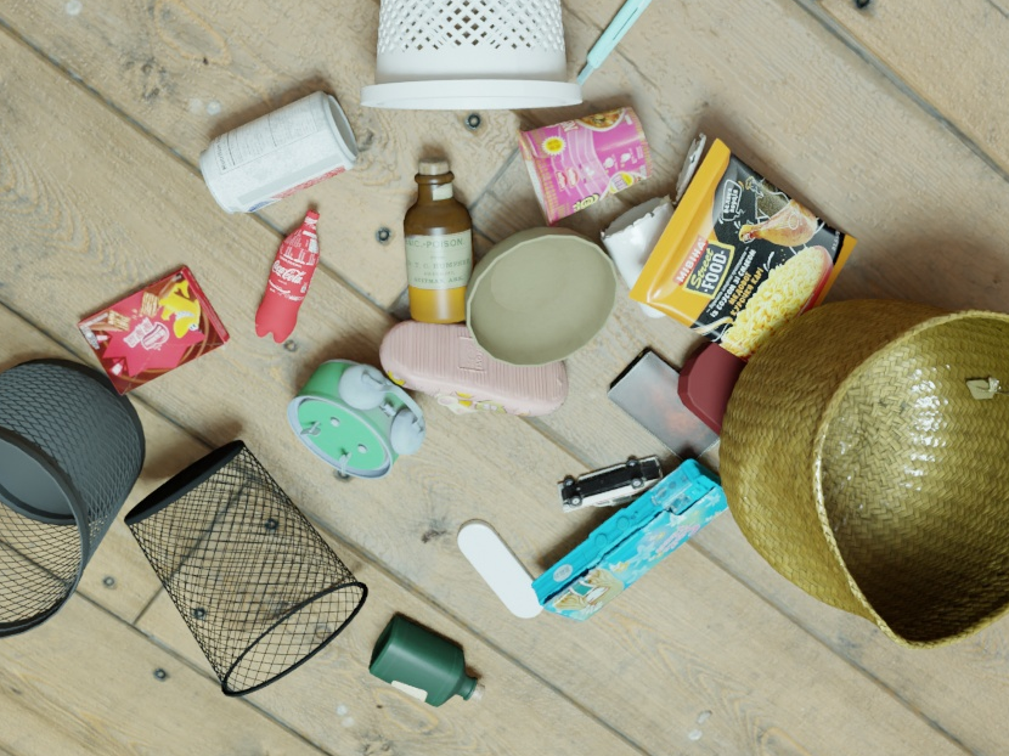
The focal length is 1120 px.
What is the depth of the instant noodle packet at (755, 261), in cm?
105.8
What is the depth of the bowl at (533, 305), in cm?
108.3
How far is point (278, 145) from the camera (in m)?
1.03
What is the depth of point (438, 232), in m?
1.06
